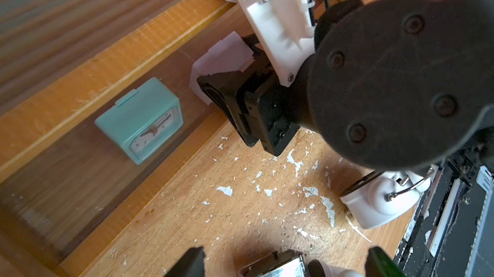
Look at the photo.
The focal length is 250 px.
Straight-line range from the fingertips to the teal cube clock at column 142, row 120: 16.7 cm.
